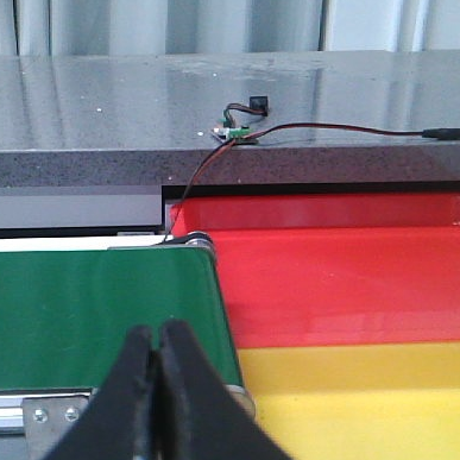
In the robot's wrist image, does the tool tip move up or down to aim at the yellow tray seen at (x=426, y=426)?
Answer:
Down.
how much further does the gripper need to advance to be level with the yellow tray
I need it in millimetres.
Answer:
193 mm.
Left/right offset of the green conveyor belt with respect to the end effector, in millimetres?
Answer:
74 mm left.
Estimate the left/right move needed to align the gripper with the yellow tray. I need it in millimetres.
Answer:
162 mm right.
